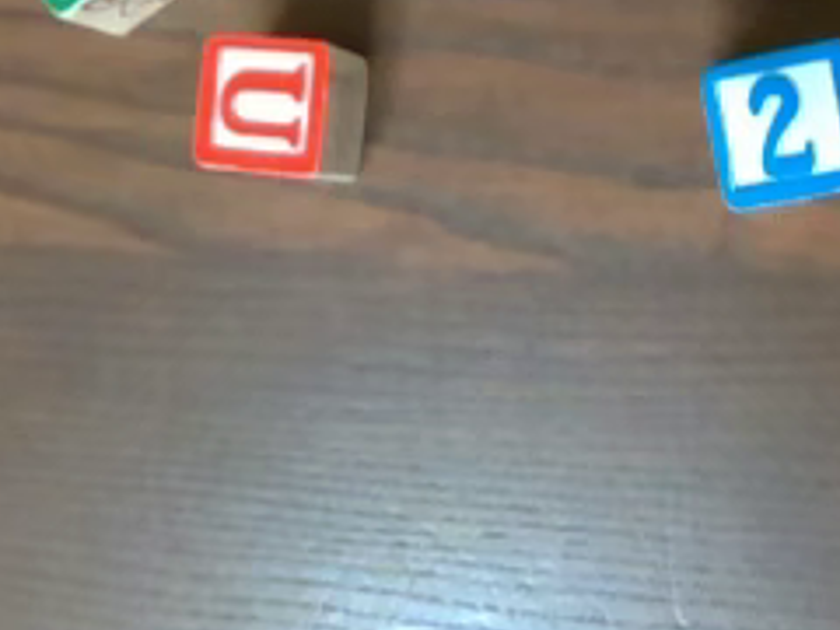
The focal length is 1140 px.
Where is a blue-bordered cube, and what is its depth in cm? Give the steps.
Position in the image: (792, 148)
Endpoints: (770, 53), (803, 200)
Apparent span = sqrt((803 - 770)^2 + (200 - 53)^2) = 151 px
Real span ≈ 3.0 cm
Depth = focal length * real span / apparent span = 1140 * 3.0 / 151 = 22.6 cm
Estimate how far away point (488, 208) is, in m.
0.274
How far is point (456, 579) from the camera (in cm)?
27.6
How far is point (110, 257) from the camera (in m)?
0.296
